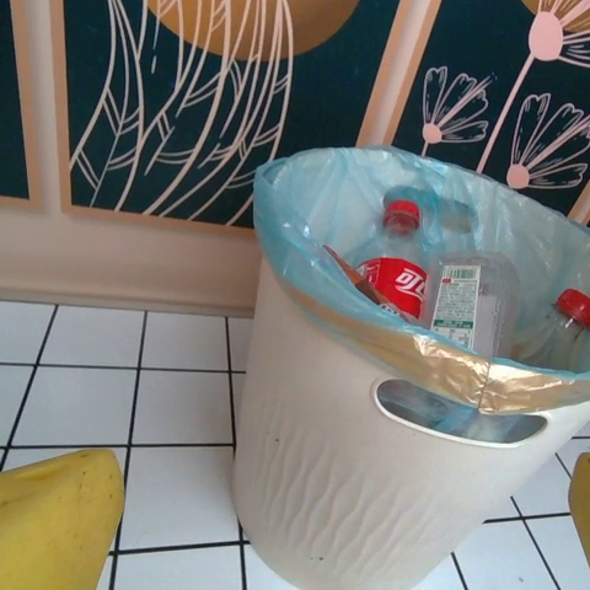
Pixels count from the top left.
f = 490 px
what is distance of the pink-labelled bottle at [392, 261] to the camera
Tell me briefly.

Maybe 37.1 cm.

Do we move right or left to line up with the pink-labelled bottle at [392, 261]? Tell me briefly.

For the pink-labelled bottle at [392, 261], it's right.

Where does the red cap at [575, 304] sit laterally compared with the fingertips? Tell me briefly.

Roughly 16.8 cm right.

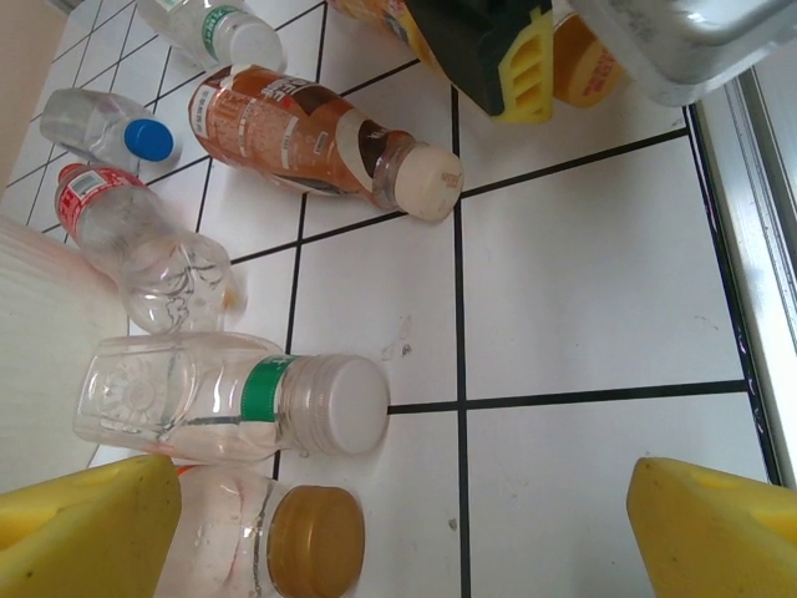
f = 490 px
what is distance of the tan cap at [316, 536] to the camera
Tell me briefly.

Maybe 17.7 cm.

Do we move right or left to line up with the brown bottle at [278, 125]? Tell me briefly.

For the brown bottle at [278, 125], it's left.

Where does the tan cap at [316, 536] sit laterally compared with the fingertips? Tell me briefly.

Roughly 3.0 cm left.

